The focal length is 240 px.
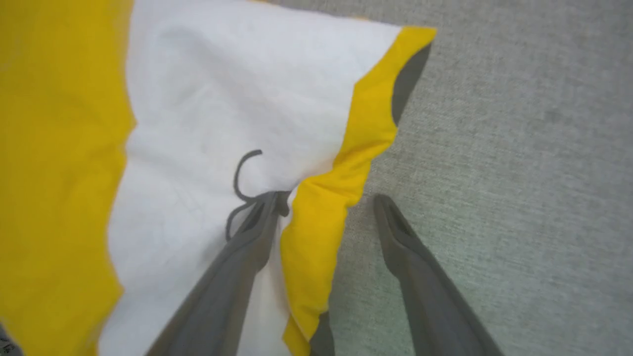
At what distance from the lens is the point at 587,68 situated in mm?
97

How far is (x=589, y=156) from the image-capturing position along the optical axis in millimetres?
94

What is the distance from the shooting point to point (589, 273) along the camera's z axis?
0.090 metres
